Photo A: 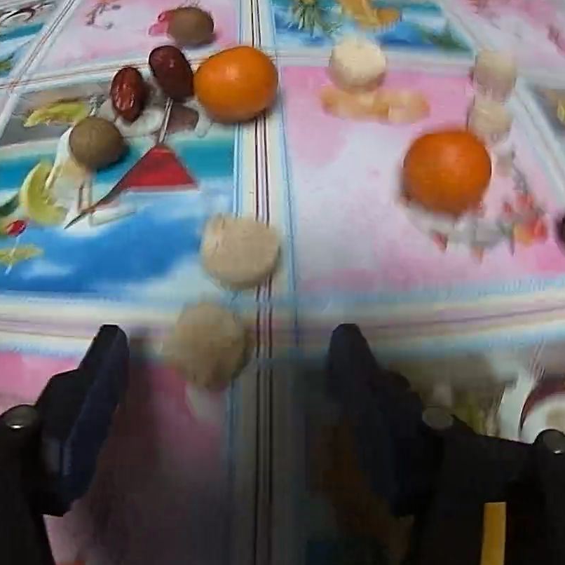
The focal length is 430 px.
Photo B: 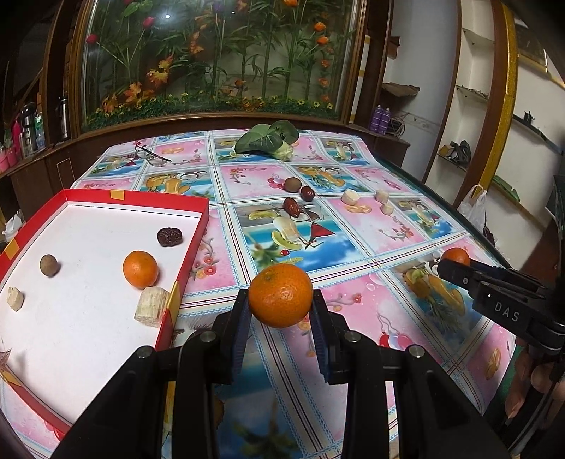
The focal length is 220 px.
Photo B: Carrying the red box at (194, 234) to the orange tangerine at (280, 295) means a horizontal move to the right in the frame.
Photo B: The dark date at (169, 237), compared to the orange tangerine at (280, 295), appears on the left side in the image.
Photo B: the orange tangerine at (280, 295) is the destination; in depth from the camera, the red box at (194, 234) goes closer
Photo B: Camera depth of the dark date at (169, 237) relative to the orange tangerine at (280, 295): farther.
